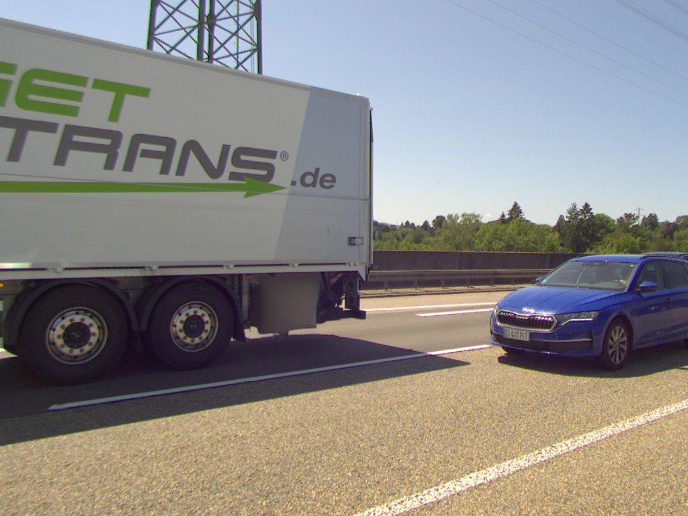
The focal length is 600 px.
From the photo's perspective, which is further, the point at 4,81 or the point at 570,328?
the point at 570,328

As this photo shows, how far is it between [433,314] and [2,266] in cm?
927

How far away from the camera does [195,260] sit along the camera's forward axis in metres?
7.36

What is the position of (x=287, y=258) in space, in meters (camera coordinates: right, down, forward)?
(-0.75, 0.00, 8.10)

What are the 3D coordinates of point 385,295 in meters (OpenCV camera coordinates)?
(1.32, 1.13, 18.56)

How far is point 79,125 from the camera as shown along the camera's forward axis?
660 cm

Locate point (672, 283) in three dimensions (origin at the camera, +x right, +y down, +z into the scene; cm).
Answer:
(485, 37, 843)

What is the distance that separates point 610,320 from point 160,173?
5.72 m

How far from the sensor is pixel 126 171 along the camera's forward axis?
697 centimetres

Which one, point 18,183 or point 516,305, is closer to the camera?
point 18,183

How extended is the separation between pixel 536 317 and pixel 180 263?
4.47 metres

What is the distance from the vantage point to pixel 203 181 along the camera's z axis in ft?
24.4

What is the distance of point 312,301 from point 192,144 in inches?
117

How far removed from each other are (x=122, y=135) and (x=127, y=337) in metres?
3.30

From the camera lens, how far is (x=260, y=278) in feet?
28.0

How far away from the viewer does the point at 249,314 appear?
8.36 m

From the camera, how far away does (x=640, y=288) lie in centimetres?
777

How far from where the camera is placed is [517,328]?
769 cm

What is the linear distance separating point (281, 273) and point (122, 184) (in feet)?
8.80

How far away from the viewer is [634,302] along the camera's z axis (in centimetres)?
759

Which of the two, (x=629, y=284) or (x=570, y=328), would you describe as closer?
(x=570, y=328)

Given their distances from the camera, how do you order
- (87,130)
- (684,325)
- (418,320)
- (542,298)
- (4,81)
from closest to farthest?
(4,81)
(87,130)
(542,298)
(684,325)
(418,320)

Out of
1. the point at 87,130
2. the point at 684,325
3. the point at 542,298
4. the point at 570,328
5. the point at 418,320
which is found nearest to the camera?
the point at 87,130
